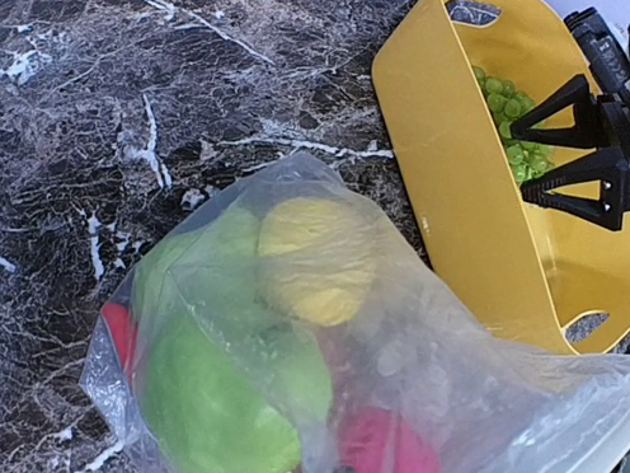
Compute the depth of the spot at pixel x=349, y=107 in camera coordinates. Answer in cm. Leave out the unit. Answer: 35.1
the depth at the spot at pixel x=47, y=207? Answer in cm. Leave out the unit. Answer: 23.4
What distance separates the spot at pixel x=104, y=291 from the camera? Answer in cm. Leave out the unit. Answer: 23.9
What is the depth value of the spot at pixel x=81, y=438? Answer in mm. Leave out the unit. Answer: 212
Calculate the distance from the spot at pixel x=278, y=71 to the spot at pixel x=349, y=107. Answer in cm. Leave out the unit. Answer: 6.6
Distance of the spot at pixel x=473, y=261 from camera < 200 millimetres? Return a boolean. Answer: False
